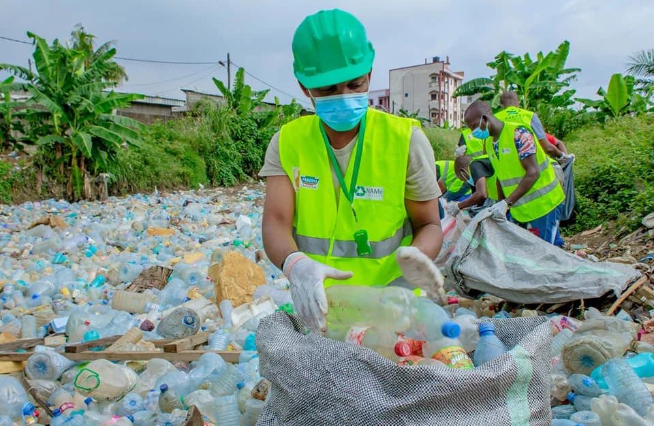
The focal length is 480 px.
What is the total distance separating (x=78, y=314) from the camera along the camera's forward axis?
3.70 meters

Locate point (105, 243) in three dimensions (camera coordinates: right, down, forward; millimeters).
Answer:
(-3117, 426, 6785)

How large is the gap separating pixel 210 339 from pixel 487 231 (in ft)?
7.11

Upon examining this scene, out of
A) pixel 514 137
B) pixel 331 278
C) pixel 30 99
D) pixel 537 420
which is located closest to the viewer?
pixel 537 420

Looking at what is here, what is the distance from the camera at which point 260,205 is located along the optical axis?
1129 centimetres

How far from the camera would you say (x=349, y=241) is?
67.6 inches

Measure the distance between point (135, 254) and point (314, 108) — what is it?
481 centimetres

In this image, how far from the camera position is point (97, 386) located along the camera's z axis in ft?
7.92

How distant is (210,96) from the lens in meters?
23.5

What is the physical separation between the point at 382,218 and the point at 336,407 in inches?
27.2

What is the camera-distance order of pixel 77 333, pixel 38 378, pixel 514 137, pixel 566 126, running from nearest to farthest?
pixel 38 378
pixel 77 333
pixel 514 137
pixel 566 126

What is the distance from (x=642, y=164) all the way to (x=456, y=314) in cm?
474

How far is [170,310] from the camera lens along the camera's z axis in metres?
3.90

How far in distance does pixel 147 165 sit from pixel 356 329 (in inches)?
553

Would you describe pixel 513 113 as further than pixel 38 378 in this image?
Yes

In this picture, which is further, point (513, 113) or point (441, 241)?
point (513, 113)

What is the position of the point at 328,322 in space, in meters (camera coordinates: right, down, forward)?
(0.01, 0.38, 1.68)

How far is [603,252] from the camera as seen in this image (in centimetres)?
495

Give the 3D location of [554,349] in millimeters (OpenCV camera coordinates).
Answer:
(1256, 755, 2668)

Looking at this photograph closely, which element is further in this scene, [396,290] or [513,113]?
[513,113]

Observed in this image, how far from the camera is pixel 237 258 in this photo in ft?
14.0

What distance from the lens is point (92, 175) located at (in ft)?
42.6

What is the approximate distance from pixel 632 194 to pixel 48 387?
252 inches
